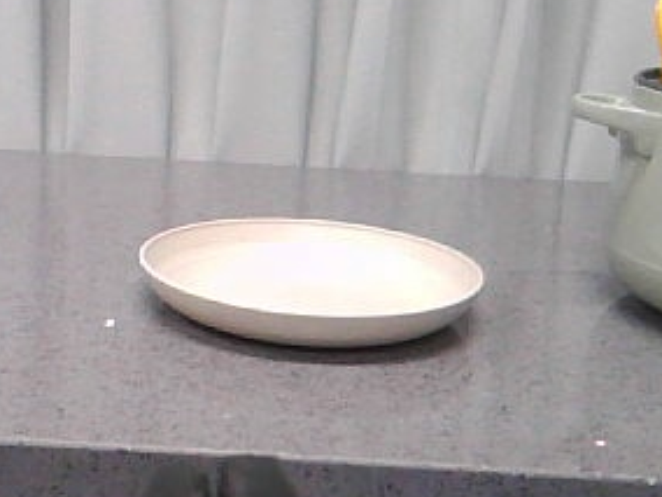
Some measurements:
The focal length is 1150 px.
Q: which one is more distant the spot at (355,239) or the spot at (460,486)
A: The spot at (355,239)
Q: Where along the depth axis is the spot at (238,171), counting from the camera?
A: About 41.4 inches
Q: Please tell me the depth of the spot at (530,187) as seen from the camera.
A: About 42.2 inches
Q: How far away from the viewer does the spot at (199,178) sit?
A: About 39.5 inches
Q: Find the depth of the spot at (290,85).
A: About 42.6 inches
